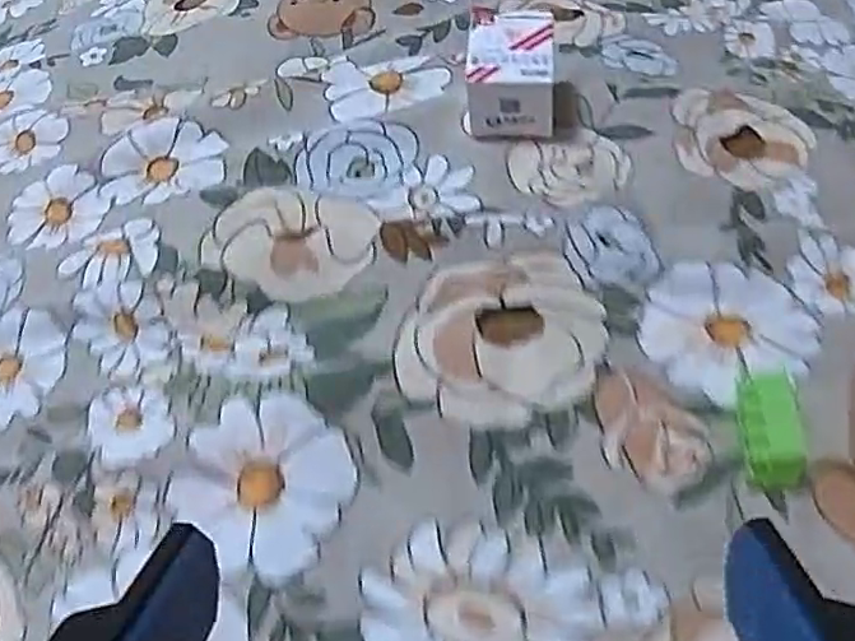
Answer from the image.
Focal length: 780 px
**Question:** From the point of view of a person staring straight into this camera, is the green block at (768,428) toward their right or left?
**Answer:** left

**Question:** If the wrist turned the camera away from the green block at (768,428), would it be turning right or left?
**Answer:** left

